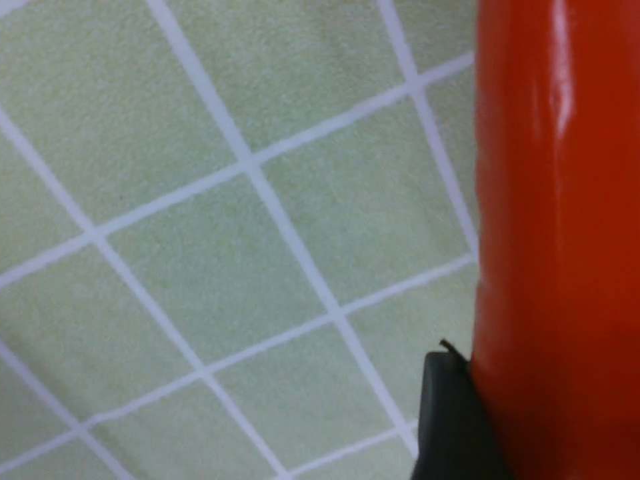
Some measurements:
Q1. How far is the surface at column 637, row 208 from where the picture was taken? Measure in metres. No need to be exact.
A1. Approx. 0.08 m

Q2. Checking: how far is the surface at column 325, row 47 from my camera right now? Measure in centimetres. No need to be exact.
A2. Approx. 11 cm

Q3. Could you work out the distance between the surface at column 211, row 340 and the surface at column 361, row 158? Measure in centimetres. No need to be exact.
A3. Approx. 6 cm

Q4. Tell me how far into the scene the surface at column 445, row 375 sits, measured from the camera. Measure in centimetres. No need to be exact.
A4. Approx. 10 cm

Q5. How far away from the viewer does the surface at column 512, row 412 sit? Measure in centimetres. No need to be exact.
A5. Approx. 9 cm

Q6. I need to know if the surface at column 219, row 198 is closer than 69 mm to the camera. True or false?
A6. False

